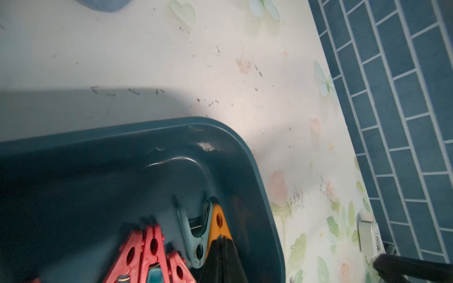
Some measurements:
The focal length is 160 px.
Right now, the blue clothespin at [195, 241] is 6 centimetres from the gripper tips.
